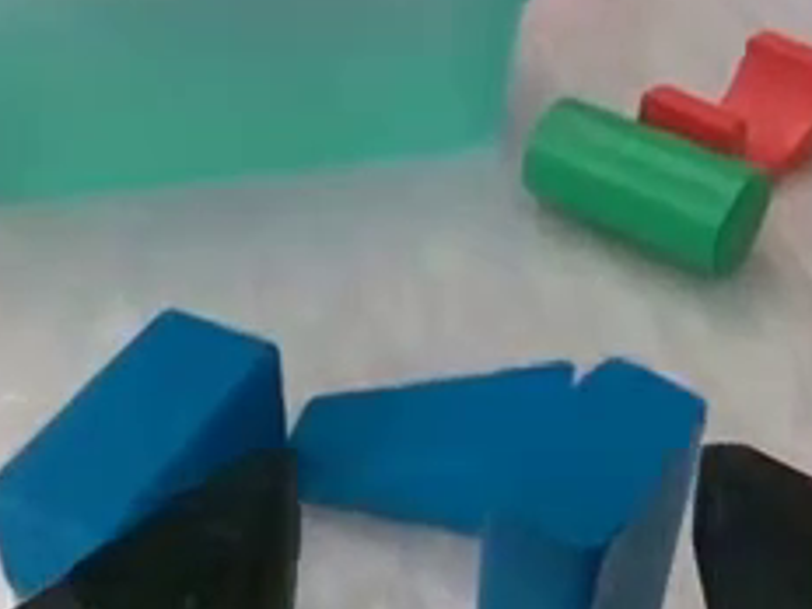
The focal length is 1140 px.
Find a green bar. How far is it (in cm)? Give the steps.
Pixel: (670, 194)
Edge pixels: (531, 145), (757, 231)
Size in the image = sqrt((757 - 531)^2 + (231 - 145)^2) = 242 px
Actual size ≈ 6.4 cm
Depth = focal length * actual size / size in the image = 1140 * 6.4 / 242 = 30.1 cm
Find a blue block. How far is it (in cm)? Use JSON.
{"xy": [180, 411], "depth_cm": 21.8}
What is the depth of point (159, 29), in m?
0.306
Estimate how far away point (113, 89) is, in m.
0.316
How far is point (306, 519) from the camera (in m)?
0.238
